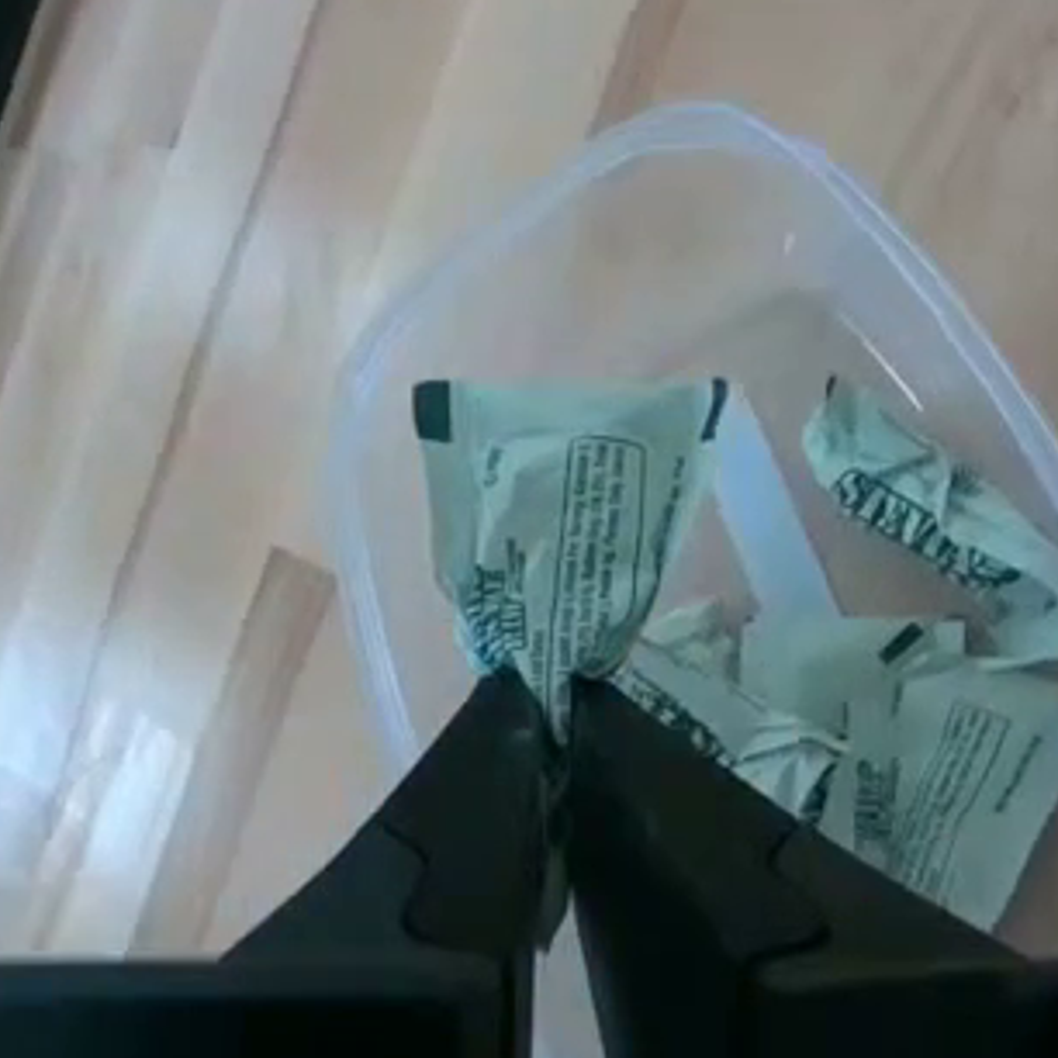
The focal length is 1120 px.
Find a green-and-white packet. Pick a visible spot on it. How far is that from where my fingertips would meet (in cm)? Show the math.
Where the fingertips would meet: pixel (553, 728), depth ≈ 11.0 cm
Green-and-white packet: pixel (565, 471), depth ≈ 10.6 cm
Ahead = object depth − fingertip depth = 10.6 − 11.0 = -0.4 cm
Right of the fingertips ≈ 0.1 cm
Down from the fingertips ≈ -2.5 cm
Straight-line distance = √(ahead² + right² + down²) = √((-0.4)² + 0.1² + (-2.5)²) = 2.5 cm
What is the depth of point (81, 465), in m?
0.30
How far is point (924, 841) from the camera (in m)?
0.15
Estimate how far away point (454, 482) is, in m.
0.11
